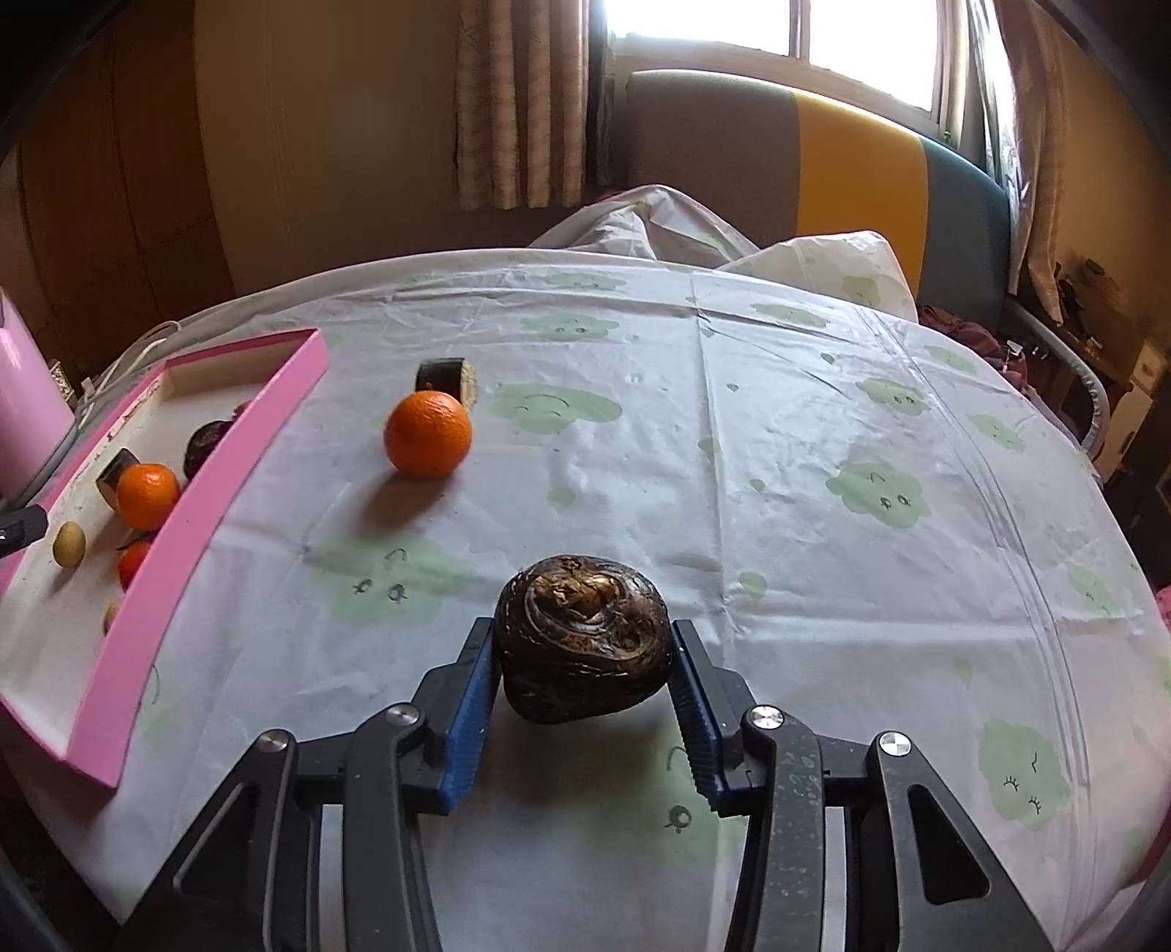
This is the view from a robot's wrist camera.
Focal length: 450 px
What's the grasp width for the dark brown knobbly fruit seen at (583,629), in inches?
1.7 inches

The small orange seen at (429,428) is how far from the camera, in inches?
6.8 inches

